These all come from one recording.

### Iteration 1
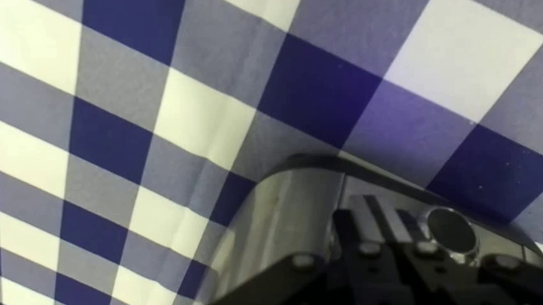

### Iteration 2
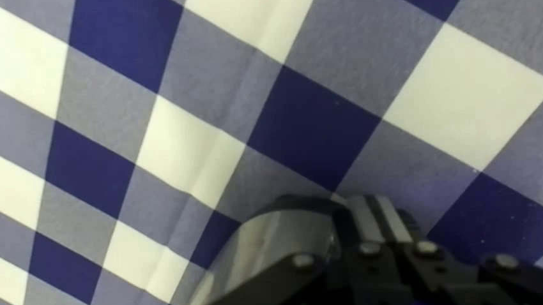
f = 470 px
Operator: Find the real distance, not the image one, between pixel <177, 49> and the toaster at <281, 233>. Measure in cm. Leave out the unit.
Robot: 8.7
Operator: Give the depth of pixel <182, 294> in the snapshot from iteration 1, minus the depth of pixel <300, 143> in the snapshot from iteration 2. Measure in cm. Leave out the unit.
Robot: 12.0
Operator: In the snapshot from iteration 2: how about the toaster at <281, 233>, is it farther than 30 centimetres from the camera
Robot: No.
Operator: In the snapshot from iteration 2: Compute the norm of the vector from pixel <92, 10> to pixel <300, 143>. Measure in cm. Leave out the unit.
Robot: 10.2
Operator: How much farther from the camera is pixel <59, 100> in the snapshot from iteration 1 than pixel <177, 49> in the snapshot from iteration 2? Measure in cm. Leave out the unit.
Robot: 5.4
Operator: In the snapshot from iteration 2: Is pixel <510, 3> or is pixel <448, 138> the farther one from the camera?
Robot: pixel <448, 138>
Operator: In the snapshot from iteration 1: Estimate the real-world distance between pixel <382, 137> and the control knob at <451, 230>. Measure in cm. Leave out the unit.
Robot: 5.2
